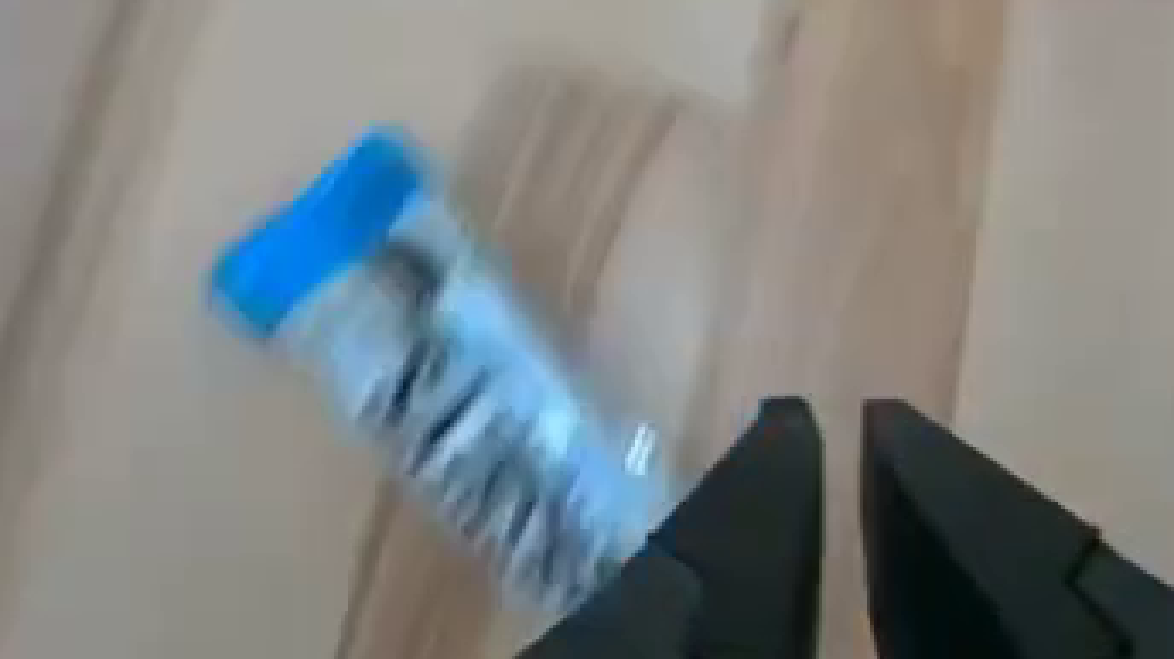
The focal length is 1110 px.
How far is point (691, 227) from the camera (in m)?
0.18
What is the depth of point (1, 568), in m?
0.15
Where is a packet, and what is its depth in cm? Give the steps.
Pixel: (363, 288)
Opposite edges: (384, 445), (531, 318)
Span in pixels = √((531 − 384)² + (445 − 318)²) = 194 px
True span ≈ 2.8 cm
Depth = focal length × true span / span in pixels = 1110 × 2.8 / 194 = 16.0 cm
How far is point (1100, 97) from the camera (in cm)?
19.8
